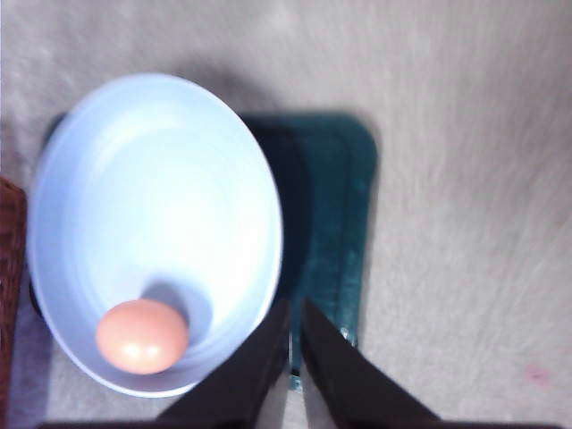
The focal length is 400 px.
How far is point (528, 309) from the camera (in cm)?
20.2
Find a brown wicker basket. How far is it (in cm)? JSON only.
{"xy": [12, 197], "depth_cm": 32.8}
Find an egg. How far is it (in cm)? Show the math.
Position in the image: (141, 335)
Opposite edges: (96, 336), (188, 336)
Size in the image = 188 - 96 = 92 px
Actual size ≈ 5.4 cm
Depth = focal length * actual size / size in the image = 400 * 5.4 / 92 = 23.5 cm
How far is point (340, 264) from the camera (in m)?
0.234
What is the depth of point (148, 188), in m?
0.284
